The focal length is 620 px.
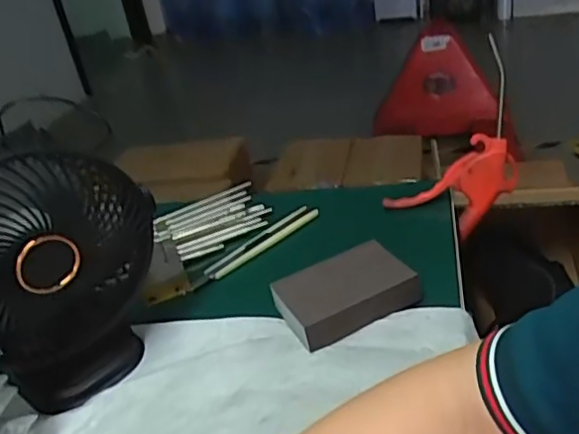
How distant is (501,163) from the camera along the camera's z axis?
54.5cm

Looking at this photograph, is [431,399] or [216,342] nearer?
[431,399]

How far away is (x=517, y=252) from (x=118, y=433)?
1.756ft

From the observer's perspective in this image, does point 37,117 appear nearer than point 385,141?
Yes

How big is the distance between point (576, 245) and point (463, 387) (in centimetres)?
53.5

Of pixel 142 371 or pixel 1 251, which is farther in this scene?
pixel 142 371

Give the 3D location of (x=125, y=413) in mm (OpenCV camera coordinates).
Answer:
(-111, 135, 433)

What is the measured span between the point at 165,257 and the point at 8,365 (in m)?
0.15

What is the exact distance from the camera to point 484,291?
77.7 centimetres

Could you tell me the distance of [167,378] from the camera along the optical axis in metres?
0.45

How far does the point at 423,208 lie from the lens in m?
0.58

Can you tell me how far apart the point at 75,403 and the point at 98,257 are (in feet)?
0.35

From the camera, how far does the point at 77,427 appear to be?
42.7 centimetres

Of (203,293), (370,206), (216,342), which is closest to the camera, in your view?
(216,342)

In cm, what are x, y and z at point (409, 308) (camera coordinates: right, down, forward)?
(9.1, 6.9, 45.8)

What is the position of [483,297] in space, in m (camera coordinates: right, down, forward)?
(0.250, 0.105, 0.778)

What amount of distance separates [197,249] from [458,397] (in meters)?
0.35

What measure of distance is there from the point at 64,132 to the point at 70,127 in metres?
0.01

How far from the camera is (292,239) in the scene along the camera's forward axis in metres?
0.59

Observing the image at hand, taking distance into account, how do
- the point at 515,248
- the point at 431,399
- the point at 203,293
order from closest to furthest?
the point at 431,399 → the point at 203,293 → the point at 515,248

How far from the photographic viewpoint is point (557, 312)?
27.4 cm

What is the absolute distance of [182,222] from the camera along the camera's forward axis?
63.4 centimetres

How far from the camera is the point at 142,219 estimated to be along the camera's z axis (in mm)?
463
